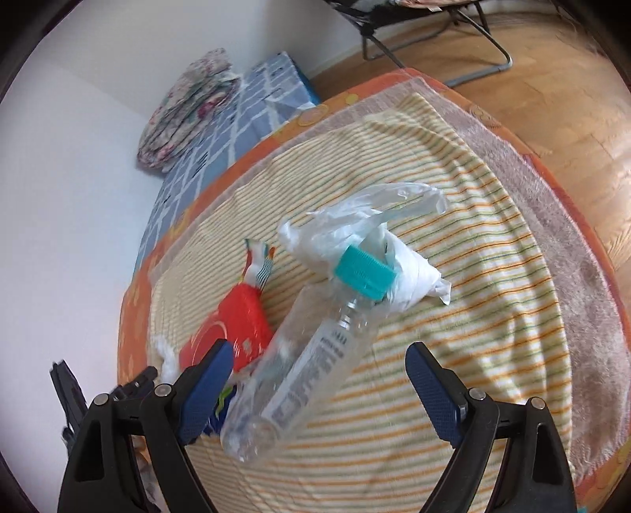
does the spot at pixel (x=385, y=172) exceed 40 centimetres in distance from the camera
No
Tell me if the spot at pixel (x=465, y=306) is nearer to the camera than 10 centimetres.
No
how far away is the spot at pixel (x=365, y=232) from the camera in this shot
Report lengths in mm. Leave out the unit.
138
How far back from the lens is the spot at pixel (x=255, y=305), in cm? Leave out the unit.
20.7
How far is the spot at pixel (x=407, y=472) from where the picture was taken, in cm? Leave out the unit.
12.1
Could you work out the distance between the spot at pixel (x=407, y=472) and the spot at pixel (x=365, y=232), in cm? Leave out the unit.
17.1
